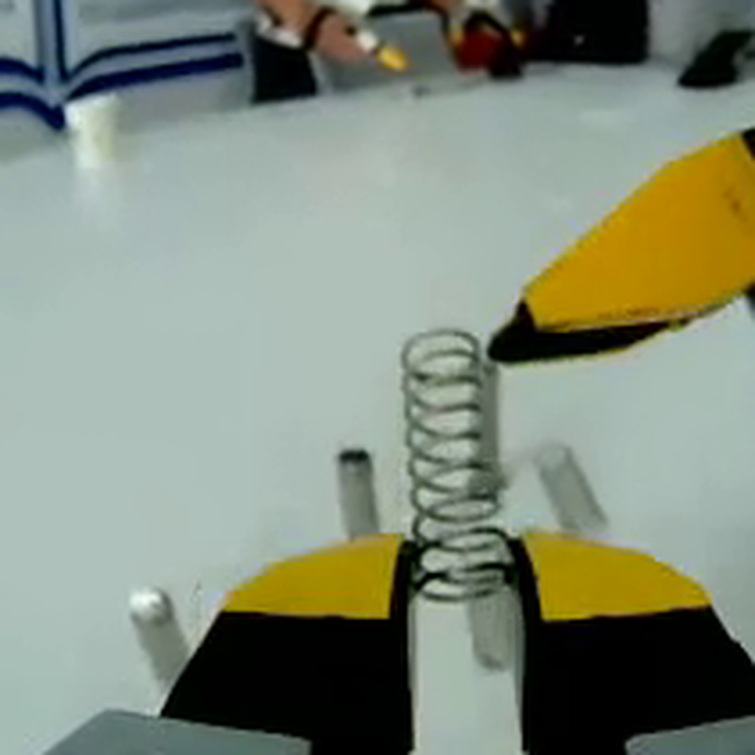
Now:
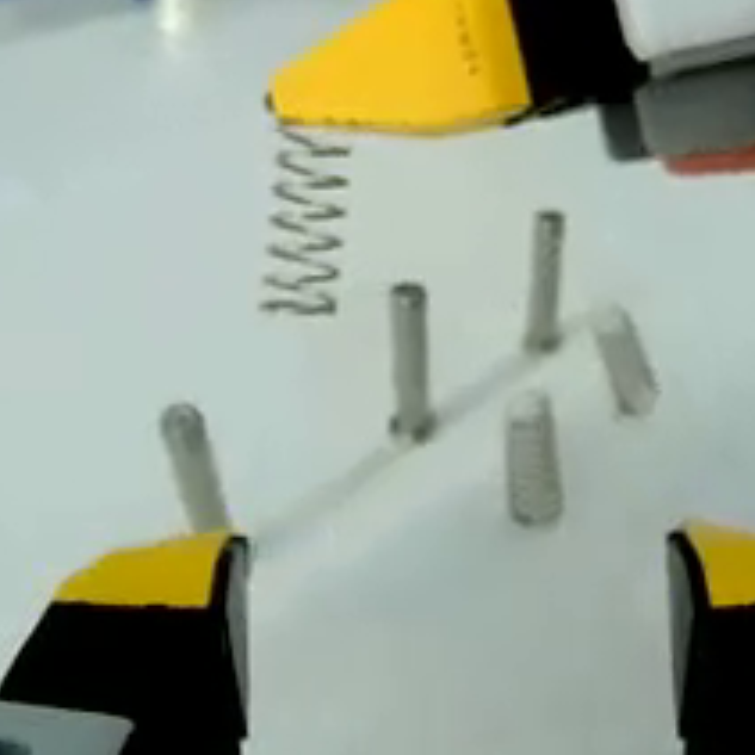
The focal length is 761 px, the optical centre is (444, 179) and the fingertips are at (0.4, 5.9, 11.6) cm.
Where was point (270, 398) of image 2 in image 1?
[229, 564]
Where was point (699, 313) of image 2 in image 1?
[641, 443]
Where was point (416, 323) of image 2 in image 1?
[365, 491]
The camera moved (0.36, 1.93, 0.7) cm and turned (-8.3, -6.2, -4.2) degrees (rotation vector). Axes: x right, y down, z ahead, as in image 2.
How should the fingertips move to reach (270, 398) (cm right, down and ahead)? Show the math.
In image 1: (229, 564)
Lens distortion: too large to triangulate
Estimated depth ≈ 27.1 cm
Right of the camera ≈ -6.5 cm
Down from the camera ≈ 8.2 cm
Offset = (right, down, depth) - fingertips = (-6.5, 8.2, 27.1) - (0.4, 5.9, 11.6) = (-6.9, 2.3, 15.5) cm
Would the fingertips close on that exact spot? no
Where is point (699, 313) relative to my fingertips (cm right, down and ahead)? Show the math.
In image 1: (641, 443)
Lens distortion: too large to triangulate
Estimated depth ≈ 32.5 cm
Right of the camera ≈ 11.5 cm
Down from the camera ≈ 6.0 cm
Offset = (right, down, depth) - fingertips = (11.5, 6.0, 32.5) - (0.4, 5.9, 11.6) = (11.1, 0.1, 20.9) cm
Would the fingertips close on that exact spot? no
